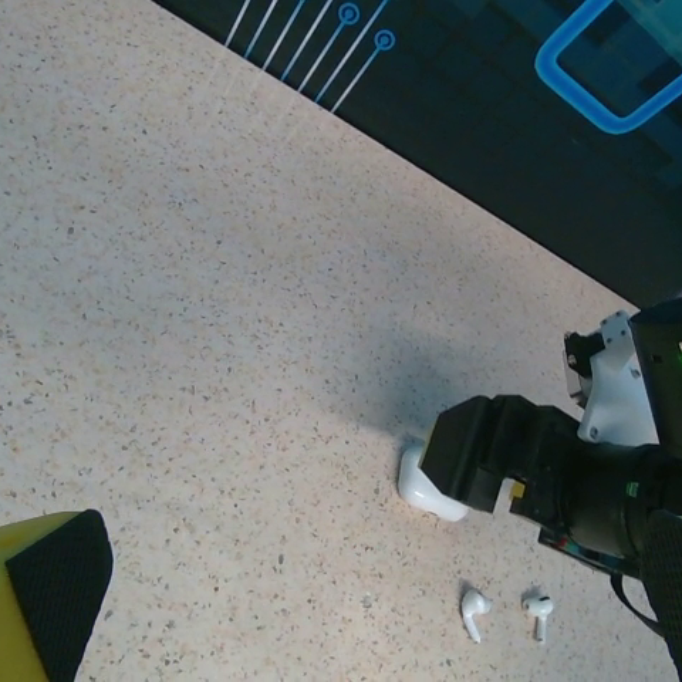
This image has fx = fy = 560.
1. how far till the fingertips are even with the white earbud located at 476,604
7.3 inches
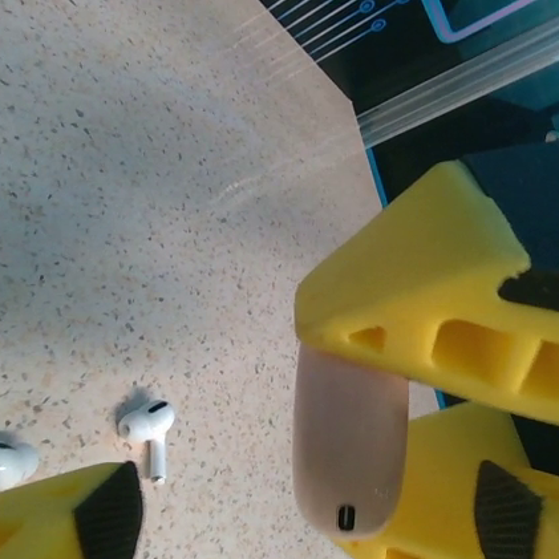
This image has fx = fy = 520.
2. how far till the fingertips are even with the white earbud located at 149,422
3.7 inches
